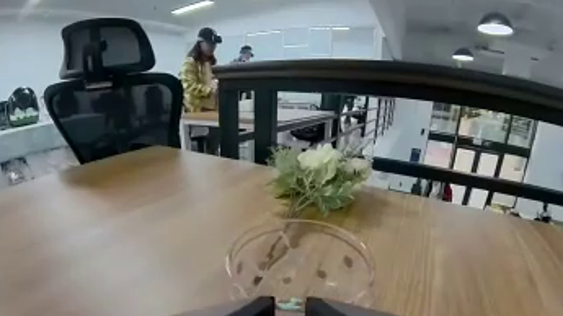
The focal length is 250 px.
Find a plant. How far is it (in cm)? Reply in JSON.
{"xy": [322, 176], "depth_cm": 38.9}
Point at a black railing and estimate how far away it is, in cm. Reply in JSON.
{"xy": [340, 77], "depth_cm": 56.5}
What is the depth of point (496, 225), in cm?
35.7
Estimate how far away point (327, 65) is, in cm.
56.9
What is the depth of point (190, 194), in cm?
43.4
